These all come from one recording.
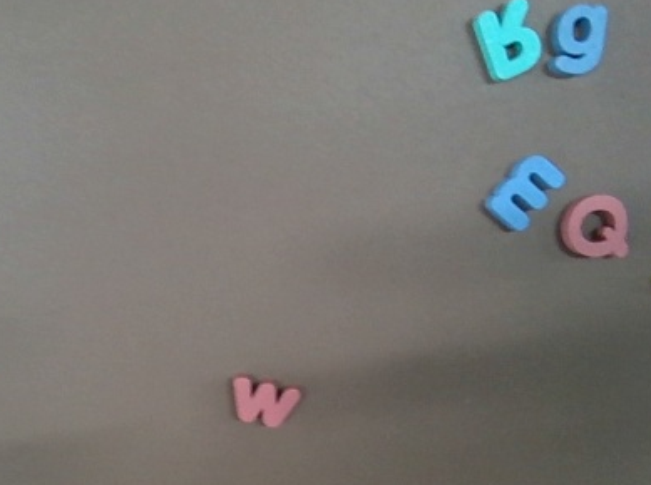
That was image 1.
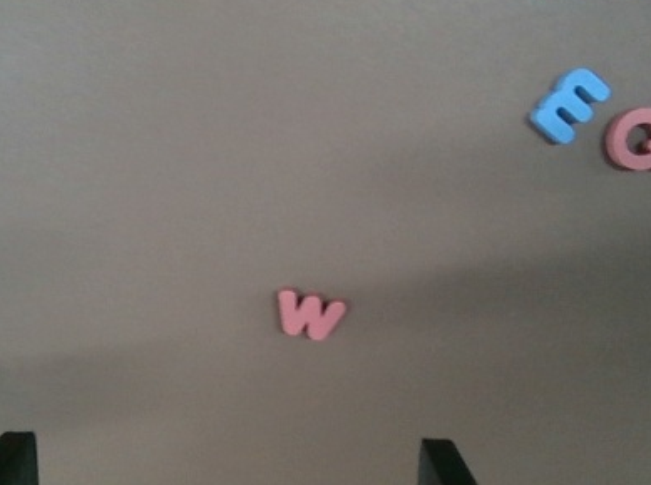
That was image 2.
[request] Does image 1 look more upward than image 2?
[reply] yes
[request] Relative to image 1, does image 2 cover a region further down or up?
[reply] down
